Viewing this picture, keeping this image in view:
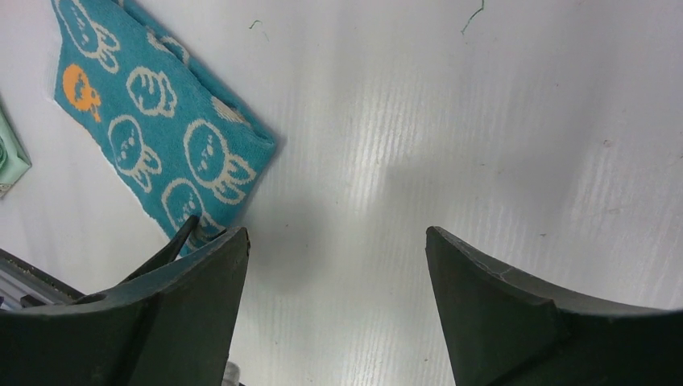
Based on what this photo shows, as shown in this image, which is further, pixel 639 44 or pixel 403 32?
pixel 403 32

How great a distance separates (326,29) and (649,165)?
0.173 metres

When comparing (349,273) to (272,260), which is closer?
(349,273)

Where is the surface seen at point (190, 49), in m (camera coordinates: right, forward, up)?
(-0.110, 0.256, 0.107)

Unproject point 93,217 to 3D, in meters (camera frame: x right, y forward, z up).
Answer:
(-0.272, 0.382, -0.026)

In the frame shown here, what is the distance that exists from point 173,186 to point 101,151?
0.427 feet

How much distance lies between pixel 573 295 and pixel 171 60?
0.873ft

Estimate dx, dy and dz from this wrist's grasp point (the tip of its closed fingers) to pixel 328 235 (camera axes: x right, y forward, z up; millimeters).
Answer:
(-6, 87, -11)

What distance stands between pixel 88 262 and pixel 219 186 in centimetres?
28.4

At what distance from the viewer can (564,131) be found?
16.0 cm

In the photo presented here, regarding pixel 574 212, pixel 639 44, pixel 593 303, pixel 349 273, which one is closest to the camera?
pixel 593 303

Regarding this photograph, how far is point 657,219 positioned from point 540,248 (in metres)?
0.048

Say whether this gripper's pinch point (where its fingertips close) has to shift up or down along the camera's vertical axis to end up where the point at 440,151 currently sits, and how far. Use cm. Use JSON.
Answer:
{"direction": "up", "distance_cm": 4.0}

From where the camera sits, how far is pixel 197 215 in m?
0.271

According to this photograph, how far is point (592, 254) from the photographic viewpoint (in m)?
0.166

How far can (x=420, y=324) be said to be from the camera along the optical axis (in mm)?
219

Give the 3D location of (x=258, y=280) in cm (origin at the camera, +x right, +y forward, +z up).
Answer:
(-6.5, 27.9, -6.9)

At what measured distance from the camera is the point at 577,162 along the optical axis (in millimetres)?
161

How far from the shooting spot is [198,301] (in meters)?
0.097

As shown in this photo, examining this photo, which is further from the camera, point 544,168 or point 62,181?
point 62,181

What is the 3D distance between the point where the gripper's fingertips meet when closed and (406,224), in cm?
7.1

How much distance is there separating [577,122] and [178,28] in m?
0.265

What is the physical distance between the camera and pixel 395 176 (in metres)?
0.204

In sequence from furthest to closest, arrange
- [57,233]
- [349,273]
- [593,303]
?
[57,233], [349,273], [593,303]

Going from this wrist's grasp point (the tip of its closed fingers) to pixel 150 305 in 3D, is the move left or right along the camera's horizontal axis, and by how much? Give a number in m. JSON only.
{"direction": "left", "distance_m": 0.038}

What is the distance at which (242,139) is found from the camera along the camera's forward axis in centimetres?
23.1

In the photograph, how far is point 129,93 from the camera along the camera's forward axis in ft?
0.894
